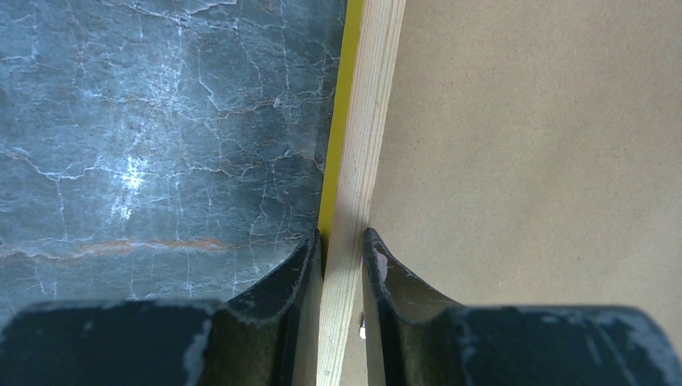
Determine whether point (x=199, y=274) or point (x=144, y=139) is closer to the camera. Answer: point (x=144, y=139)
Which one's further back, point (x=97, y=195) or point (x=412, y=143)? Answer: point (x=412, y=143)
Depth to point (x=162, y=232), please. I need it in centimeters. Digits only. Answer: 13.6
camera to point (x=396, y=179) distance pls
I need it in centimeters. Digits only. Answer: 15.6
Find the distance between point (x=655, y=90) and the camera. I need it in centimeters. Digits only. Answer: 17.4
